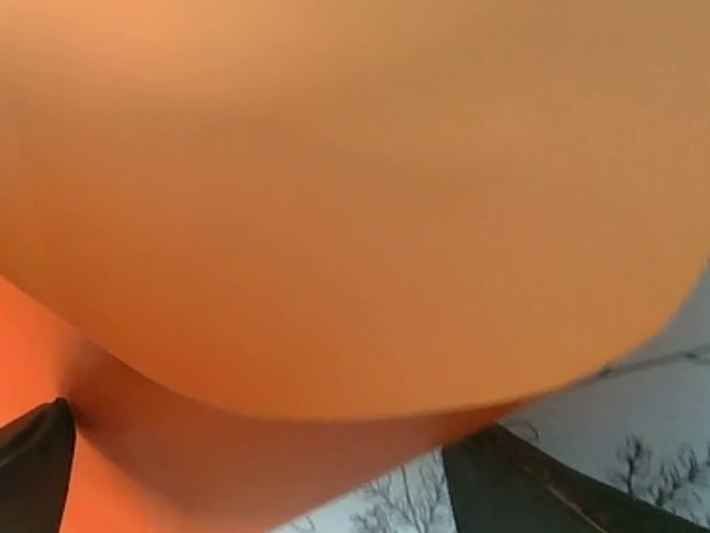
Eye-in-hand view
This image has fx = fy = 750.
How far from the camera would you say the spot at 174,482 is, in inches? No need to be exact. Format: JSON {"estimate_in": 6}
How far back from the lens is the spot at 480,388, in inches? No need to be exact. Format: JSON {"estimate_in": 6}
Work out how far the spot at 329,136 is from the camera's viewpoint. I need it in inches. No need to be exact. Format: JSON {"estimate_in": 6}
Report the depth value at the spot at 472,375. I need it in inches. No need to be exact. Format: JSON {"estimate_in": 6}
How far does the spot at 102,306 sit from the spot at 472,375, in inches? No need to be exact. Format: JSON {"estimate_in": 4}
